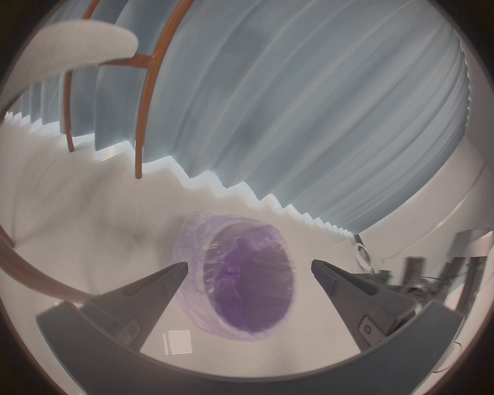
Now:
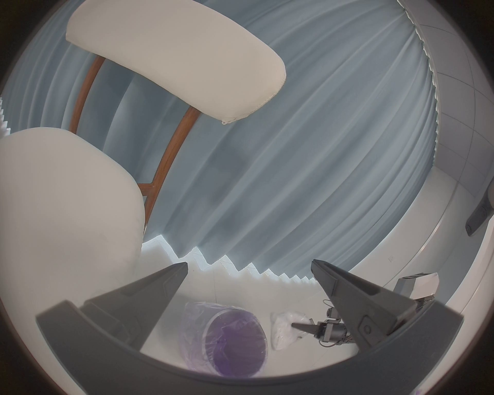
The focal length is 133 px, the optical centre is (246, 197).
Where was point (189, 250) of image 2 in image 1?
[202, 170]
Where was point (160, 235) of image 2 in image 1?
[169, 156]
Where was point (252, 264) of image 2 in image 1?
[272, 195]
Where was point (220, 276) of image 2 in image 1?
[238, 204]
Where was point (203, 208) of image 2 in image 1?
[216, 103]
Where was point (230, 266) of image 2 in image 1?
[249, 194]
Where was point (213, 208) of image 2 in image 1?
[227, 98]
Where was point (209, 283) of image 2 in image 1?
[225, 209]
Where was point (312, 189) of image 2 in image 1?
[346, 97]
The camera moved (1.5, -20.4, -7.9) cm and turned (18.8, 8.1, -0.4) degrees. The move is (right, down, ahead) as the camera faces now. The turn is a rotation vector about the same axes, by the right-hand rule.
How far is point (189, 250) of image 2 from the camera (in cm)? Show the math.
In image 1: (202, 170)
Lens distortion: too large to triangulate
Estimated depth ~ 60.2 cm
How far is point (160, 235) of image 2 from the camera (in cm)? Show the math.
In image 1: (169, 156)
Lens distortion: too large to triangulate
Estimated depth ~ 59.7 cm
